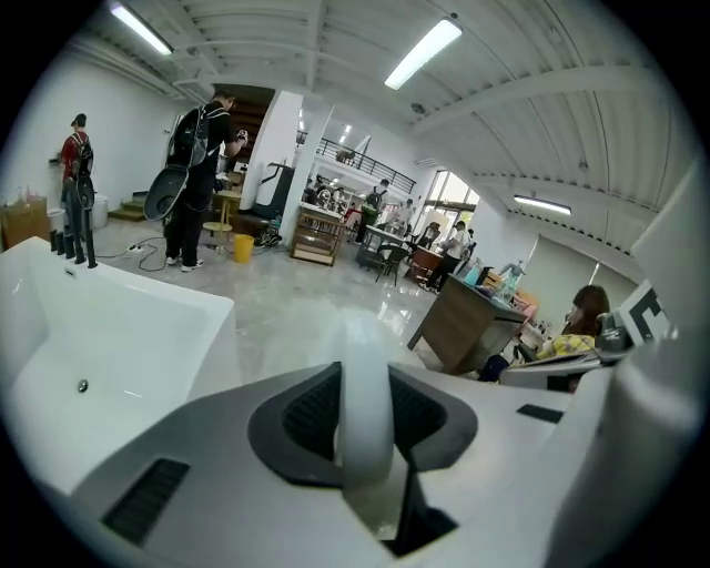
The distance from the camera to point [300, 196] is 2.43 m.
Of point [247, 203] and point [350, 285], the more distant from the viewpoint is point [247, 203].
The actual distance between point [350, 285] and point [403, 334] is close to 0.93 m.
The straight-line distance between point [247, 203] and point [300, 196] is 1.05 m.
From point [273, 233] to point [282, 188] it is 0.96 m.
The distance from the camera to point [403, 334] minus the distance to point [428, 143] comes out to -0.87 m.
